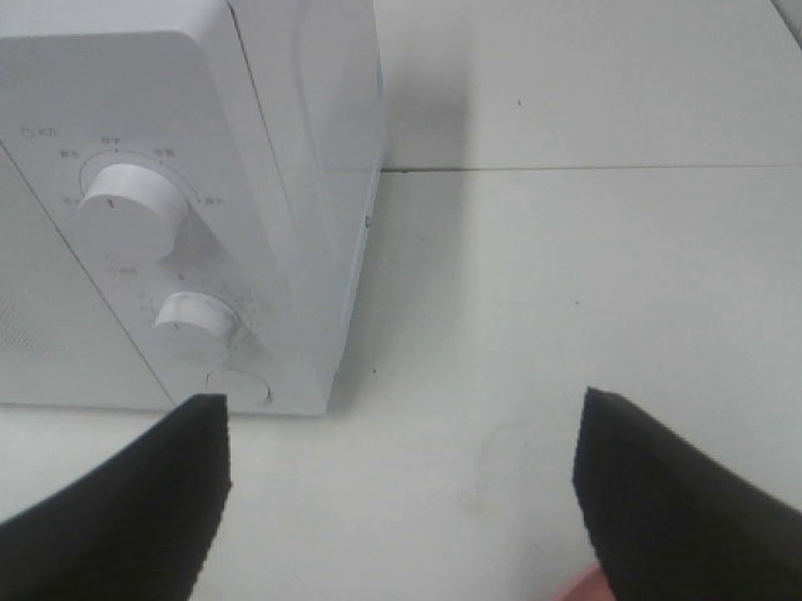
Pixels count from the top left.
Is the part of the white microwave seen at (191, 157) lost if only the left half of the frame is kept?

no

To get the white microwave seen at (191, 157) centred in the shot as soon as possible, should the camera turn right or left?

left

